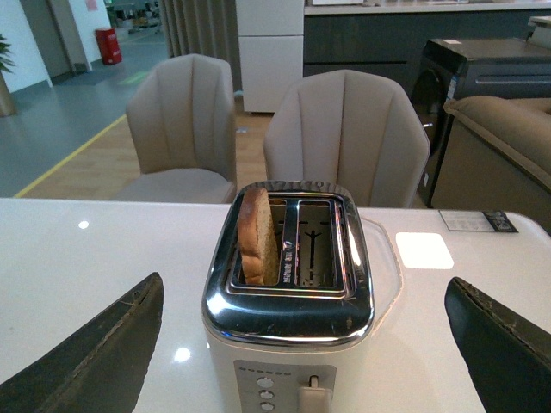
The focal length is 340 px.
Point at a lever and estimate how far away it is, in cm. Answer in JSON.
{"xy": [312, 391], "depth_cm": 28.5}
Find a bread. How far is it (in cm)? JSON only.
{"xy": [256, 237], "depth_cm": 32.9}
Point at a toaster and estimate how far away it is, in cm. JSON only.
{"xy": [288, 343], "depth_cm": 26.7}
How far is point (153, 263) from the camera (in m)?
0.625
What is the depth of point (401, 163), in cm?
107.1
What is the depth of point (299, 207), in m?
0.425
